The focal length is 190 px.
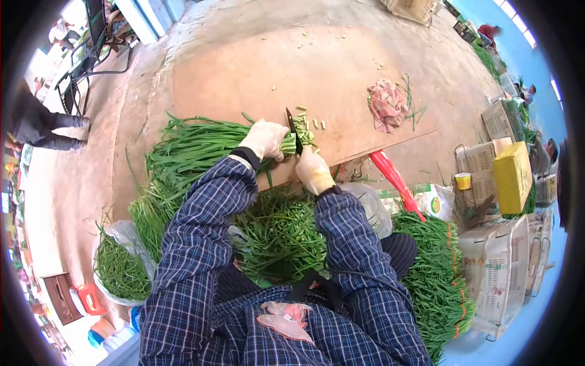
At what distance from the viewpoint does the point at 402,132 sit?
0.522 meters

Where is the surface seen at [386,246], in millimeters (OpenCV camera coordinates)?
(261, 162, 426)

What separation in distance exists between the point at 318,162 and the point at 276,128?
13.2cm

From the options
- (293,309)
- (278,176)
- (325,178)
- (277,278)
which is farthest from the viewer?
(277,278)

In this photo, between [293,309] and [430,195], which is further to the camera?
[430,195]

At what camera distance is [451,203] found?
35.84 inches

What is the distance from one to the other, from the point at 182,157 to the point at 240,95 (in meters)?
0.259

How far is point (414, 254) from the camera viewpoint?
0.385 metres

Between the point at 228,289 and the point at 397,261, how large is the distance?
43.2cm

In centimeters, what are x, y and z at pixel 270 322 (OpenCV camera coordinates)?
(-2.3, 18.6, 20.3)

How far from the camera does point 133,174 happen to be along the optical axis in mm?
859

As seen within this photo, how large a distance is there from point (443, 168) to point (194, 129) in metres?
1.446

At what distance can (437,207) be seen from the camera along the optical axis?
92.8cm

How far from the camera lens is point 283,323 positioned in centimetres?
20.6

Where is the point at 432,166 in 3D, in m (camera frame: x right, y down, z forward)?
(0.956, -0.121, 0.957)

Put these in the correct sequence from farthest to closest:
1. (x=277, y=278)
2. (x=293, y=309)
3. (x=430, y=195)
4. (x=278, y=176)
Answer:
(x=430, y=195) → (x=277, y=278) → (x=278, y=176) → (x=293, y=309)

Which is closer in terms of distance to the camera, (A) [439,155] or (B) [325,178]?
(B) [325,178]

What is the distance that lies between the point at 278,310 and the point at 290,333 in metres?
0.068

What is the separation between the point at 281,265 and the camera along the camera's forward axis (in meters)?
0.600

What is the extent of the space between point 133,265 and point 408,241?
3.839 ft

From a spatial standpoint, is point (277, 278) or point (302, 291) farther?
point (277, 278)

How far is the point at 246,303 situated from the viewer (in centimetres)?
39.2

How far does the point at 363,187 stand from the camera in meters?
0.639
